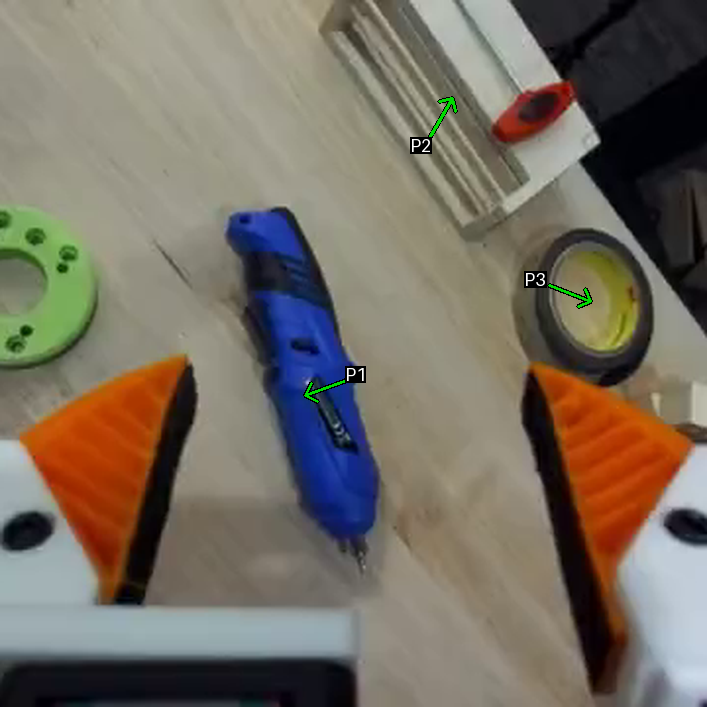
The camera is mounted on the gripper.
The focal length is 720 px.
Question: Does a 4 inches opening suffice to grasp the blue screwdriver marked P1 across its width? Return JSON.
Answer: {"result": true}

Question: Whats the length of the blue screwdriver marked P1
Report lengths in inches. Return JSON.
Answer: {"result_in": 8.9}

